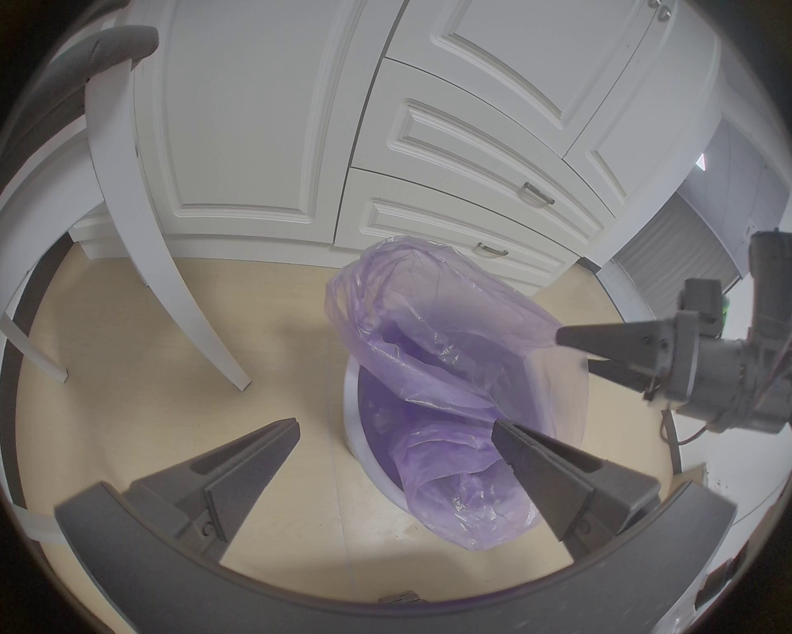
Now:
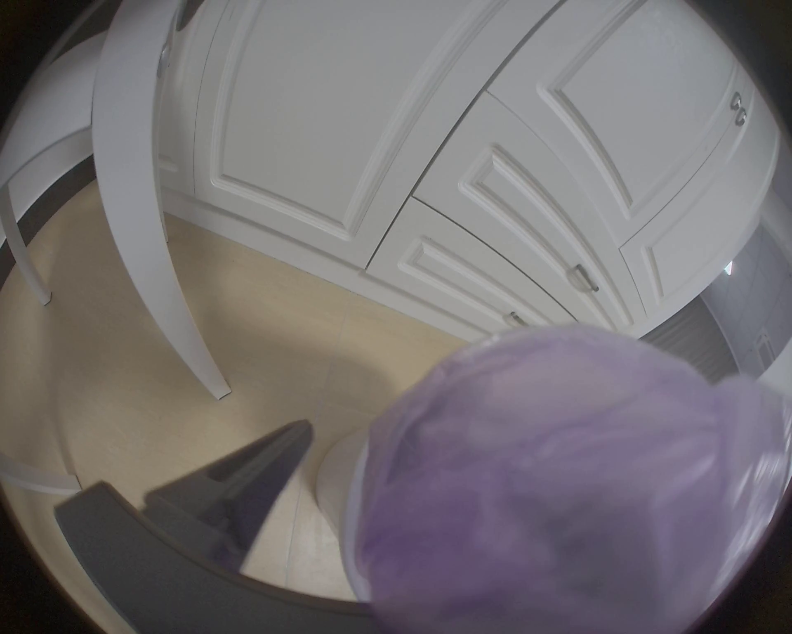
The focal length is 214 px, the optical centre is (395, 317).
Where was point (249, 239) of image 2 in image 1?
[225, 252]
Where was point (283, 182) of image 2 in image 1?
[237, 192]
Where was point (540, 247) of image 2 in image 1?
[482, 176]
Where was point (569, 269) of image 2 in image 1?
[519, 189]
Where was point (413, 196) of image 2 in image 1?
[352, 166]
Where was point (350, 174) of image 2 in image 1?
[292, 166]
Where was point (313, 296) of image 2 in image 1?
[296, 282]
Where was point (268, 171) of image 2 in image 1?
[221, 188]
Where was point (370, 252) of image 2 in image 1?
[332, 227]
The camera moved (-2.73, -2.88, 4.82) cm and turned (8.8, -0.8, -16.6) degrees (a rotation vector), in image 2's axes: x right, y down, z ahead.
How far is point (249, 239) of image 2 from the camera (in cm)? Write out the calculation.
Match in image 1: (225, 252)
Lens distortion: too large to triangulate
Estimated depth ≈ 39.2 cm
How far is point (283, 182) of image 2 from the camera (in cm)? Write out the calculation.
Match in image 1: (237, 192)
Lens distortion: too large to triangulate
Estimated depth ≈ 29.5 cm
